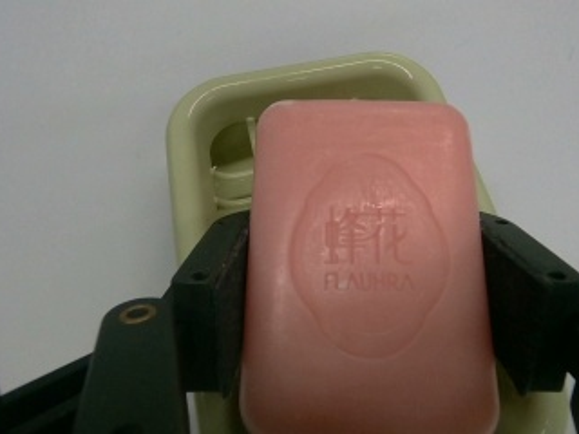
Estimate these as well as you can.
### Looking at this photo, what's the depth of the point at (201, 340)?
7.0 cm.

### Looking at this photo, what's the depth of the point at (89, 138)?
15.4 cm.

### Looking at this photo, what's the depth of the point at (447, 230)?
7.8 cm.

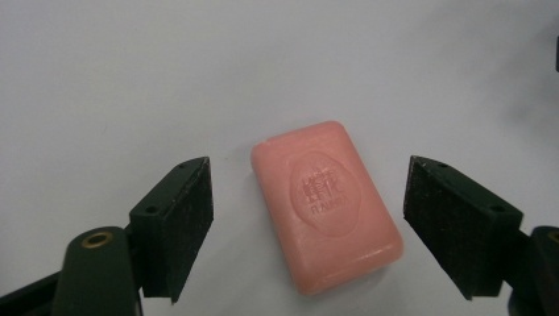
### Looking at this photo, what's the depth of the point at (450, 221)?
7.9 cm.

### Looking at this photo, what's the depth of the point at (127, 26)?
21.7 cm.

### Looking at this photo, what's the depth of the point at (255, 166)?
14.4 cm.

